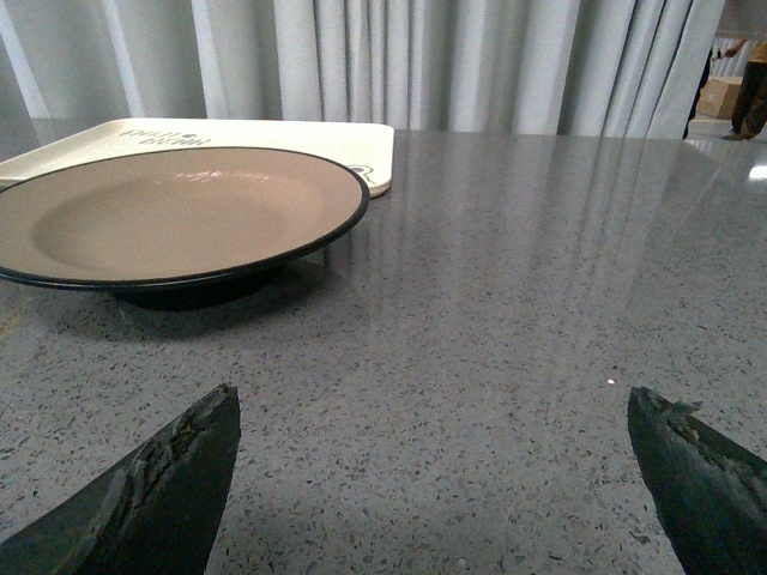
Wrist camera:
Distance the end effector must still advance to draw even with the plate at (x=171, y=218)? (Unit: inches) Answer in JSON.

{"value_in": 9.4}

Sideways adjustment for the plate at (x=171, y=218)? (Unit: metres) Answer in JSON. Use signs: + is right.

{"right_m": -0.158}

